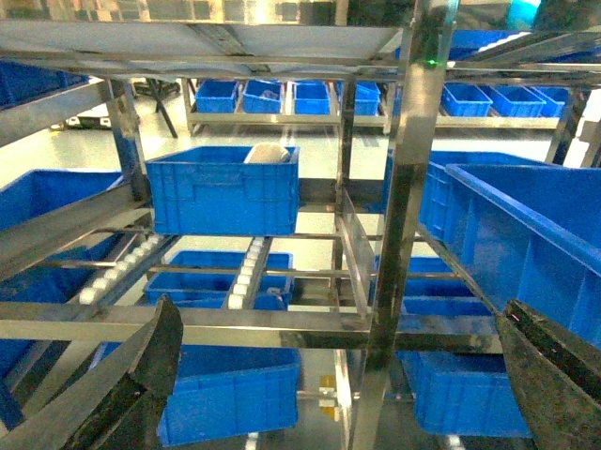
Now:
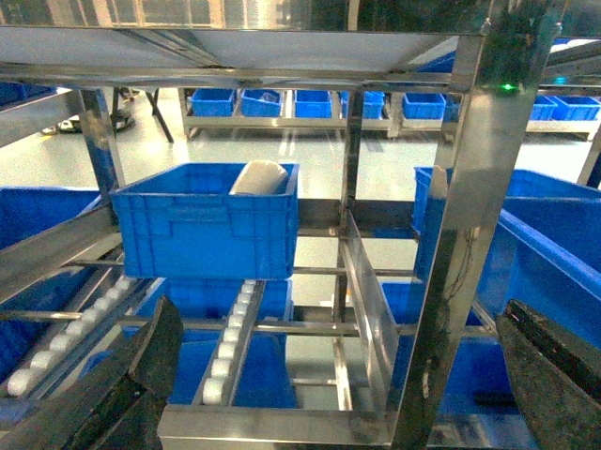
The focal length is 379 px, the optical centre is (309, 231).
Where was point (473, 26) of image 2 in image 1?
[405, 22]
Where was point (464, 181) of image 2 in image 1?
[407, 124]
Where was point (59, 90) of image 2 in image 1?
[92, 80]
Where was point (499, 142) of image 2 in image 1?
[427, 99]
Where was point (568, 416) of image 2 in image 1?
on the gripper
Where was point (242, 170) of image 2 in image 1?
[250, 150]
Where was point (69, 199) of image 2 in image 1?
[93, 180]
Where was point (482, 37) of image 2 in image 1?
[411, 29]
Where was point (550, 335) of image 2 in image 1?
on the gripper
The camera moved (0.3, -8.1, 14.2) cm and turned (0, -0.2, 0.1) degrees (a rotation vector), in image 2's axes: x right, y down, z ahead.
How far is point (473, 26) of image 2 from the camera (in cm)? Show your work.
Match in image 1: (405, 22)
Lens distortion: small
Corrected for the turn = (405, 22) rotated by (0, 0.2, -0.1) degrees = (406, 22)
Parallax in x = 406 - 473 = -67 px
Pixels from centre = 406 - 309 = 97 px
Depth = (focal length · move right - pixels from centre · move ahead) / parallax = (379 · 0.3 - 97 · 14.2) / (-67) = (113.7 - 1377.4) / (-67) = -1263.7 / (-67) = 18.9 cm
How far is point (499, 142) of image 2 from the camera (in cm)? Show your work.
Match in image 1: (427, 99)
Lens distortion: small
Corrected for the turn = (427, 99) rotated by (0, 0.2, -0.1) degrees = (428, 99)
Parallax in x = 428 - 499 = -71 px
Pixels from centre = 428 - 309 = 119 px
Depth = (focal length · move right - pixels from centre · move ahead) / parallax = (379 · 0.3 - 119 · 14.2) / (-71) = (113.7 - 1689.8) / (-71) = -1576.1 / (-71) = 22.2 cm
